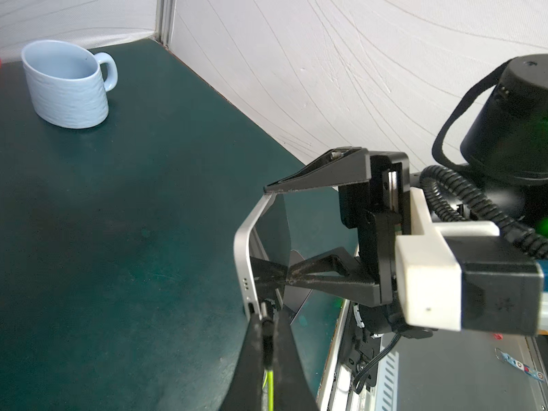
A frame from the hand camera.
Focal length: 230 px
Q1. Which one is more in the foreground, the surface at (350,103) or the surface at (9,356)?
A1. The surface at (9,356)

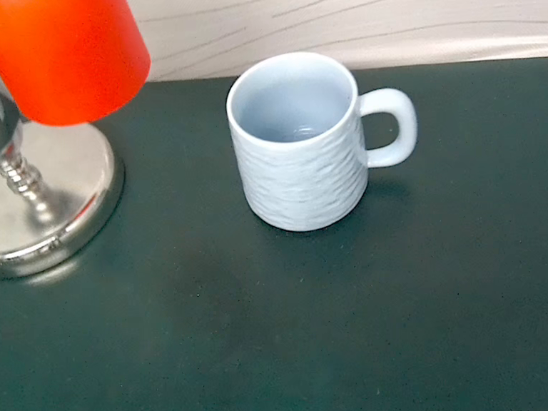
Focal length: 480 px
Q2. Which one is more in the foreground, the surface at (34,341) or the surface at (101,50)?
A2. The surface at (101,50)

